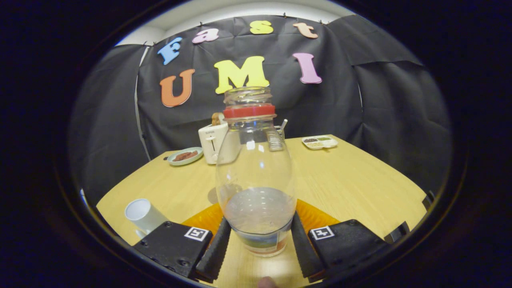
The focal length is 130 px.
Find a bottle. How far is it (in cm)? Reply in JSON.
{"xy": [255, 179], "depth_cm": 8.1}
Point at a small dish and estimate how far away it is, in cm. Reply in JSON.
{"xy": [177, 163], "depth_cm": 51.3}
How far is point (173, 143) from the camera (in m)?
0.834
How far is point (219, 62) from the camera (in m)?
0.672
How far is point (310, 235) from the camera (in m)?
0.064
